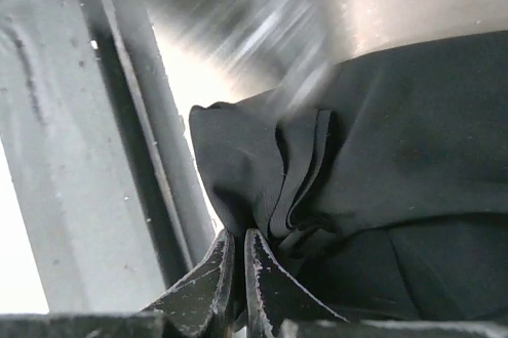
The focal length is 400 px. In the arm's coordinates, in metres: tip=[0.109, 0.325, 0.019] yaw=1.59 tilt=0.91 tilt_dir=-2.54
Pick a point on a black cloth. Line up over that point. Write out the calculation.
Black cloth: pixel (418, 197)
Going straight down, the gripper lands at: (247, 237)
Offset right in the image ≈ 0.061 m
Offset up in the image ≈ 0.023 m
Image right, in the arm's axes = (cos(yaw), sin(yaw)) = (cos(1.59), sin(1.59)) = (-0.019, 1.000)
Image up, in the arm's axes = (-sin(yaw), cos(yaw)) = (-1.000, -0.019)
Move = offset right × image right + offset up × image up = 0.061 × (-0.019, 1.000) + 0.023 × (-1.000, -0.019) = (-0.024, 0.061) m
Target = tip + move = (0.109, 0.325) + (-0.024, 0.061) = (0.085, 0.386) m
Length of the move = √((-0.024)² + 0.061²) = 0.066 m
Lined up already (within 0.02 m)? 0.066 ≥ 0.02, so no
